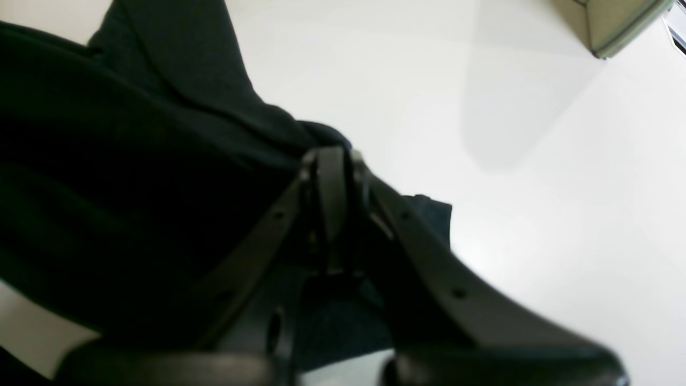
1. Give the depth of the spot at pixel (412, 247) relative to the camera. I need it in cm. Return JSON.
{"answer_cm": 7.1}
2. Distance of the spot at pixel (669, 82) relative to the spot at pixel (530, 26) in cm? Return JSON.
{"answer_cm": 22.2}
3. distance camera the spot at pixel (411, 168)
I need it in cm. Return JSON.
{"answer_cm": 24.4}
